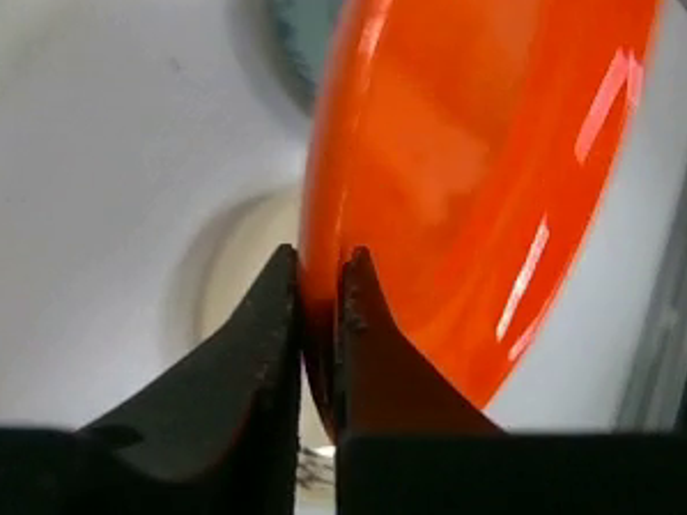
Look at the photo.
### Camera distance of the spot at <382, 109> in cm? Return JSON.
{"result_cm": 16.4}

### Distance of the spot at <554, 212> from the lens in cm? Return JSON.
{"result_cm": 22.5}

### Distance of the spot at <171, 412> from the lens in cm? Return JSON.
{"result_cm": 8.3}

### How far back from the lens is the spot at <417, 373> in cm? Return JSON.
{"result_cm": 9.4}

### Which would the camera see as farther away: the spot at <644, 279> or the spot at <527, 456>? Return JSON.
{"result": "spot at <644, 279>"}

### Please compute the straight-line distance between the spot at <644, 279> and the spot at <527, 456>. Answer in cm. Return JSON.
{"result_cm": 59.9}

